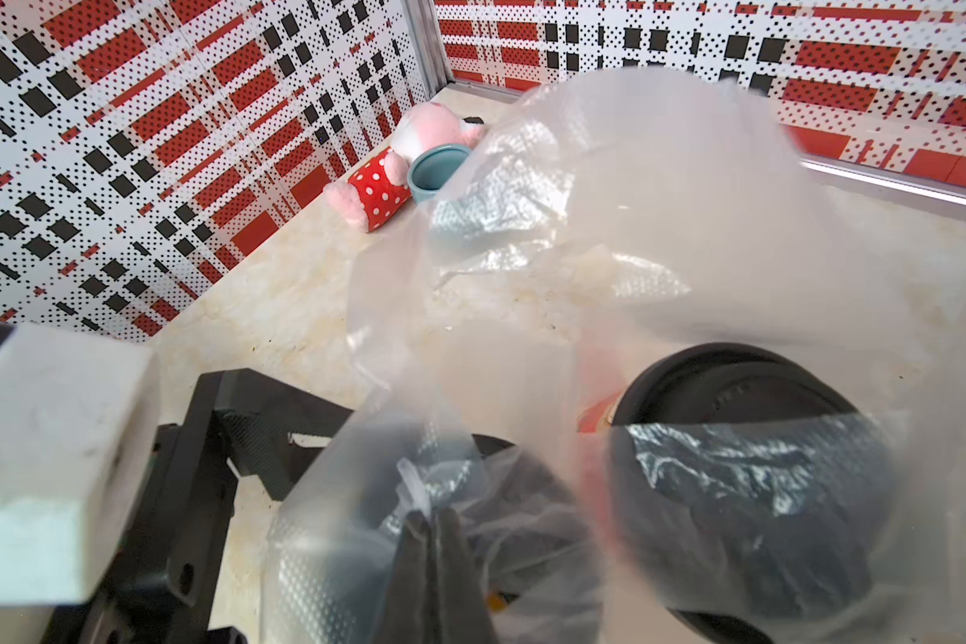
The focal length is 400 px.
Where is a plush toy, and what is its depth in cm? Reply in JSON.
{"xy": [369, 197], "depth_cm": 46.8}
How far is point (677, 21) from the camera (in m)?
0.434
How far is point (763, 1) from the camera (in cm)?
37.4
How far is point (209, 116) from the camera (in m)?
0.523
